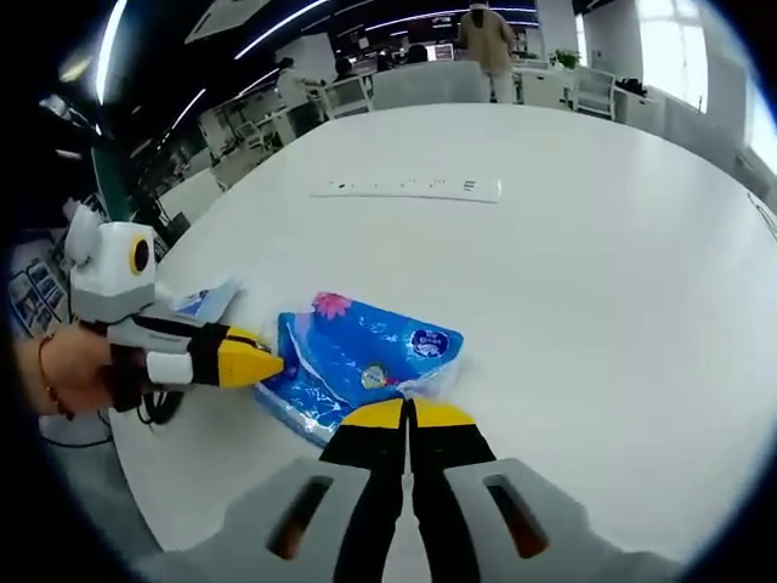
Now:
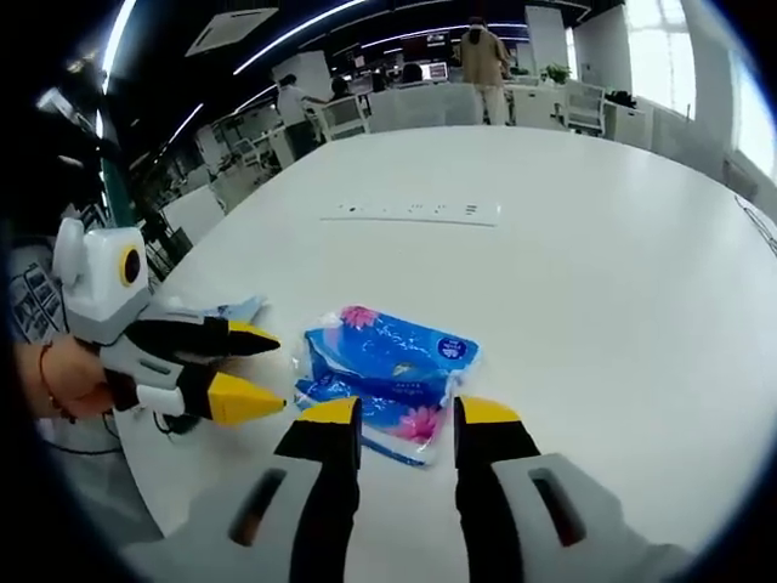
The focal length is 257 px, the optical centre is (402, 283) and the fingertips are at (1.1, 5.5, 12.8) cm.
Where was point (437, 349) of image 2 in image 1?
[412, 342]
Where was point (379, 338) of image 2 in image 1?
[350, 328]
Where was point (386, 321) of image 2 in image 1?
[359, 309]
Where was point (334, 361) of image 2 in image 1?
[302, 352]
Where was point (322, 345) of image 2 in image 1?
[293, 333]
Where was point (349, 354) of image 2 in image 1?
[316, 345]
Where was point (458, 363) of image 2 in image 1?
[436, 360]
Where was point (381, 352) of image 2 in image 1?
[351, 344]
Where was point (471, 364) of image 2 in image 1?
[453, 361]
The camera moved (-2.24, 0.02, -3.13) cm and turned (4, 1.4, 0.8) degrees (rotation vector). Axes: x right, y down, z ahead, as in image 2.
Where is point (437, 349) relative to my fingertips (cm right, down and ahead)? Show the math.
In image 1: (412, 342)
Lens distortion: small
Corrected for the turn = (412, 342) rotated by (-4, -1.4, -0.8) degrees = (407, 361)
Disparity in x = 407 - 437 = -30 px
Pixels from centre = 407 - 402 = 5 px
Depth = (focal length · move right - pixels from centre · move ahead) / disparity = (257 · (-2.24) - 5 · (-3.13)) / (-30) = (-575.68 - (-15.65)) / (-30) = -560.03 / (-30) = 18.7 cm
Right of the camera ≈ 2.6 cm
Down from the camera ≈ 5.0 cm
Offset = (right, down, depth) - fingertips = (2.6, 5.0, 18.7) - (1.1, 5.5, 12.8) = (1.5, -0.5, 5.9) cm
Would the fingertips close on that exact spot? no
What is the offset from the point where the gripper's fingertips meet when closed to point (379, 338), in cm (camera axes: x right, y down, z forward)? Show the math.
In image 1: (350, 328)
Lens distortion: small
Corrected for the turn = (350, 328) rotated by (-4, -1.4, -0.8) degrees = (343, 348)
Disparity in x = 343 - 379 = -36 px
Pixels from centre = 343 - 402 = -59 px
Depth = (focal length · move right - pixels from centre · move ahead) / disparity = (257 · (-2.24) - (-59) · (-3.13)) / (-36) = (-575.68 - 184.67) / (-36) = -760.35 / (-36) = 21.1 cm
Right of the camera = (x - centre x) · depth / focal length = (379 - 402) · 21.1 / 257 = -1.9 cm
Down from the camera = (y - centre y) · depth / focal length = (338 - 283) · 21.1 / 257 = 4.5 cm
Offset = (right, down, depth) - fingertips = (-1.9, 4.5, 21.1) - (1.1, 5.5, 12.8) = (-3.0, -1.0, 8.3) cm
Would the fingertips close on that exact spot? no
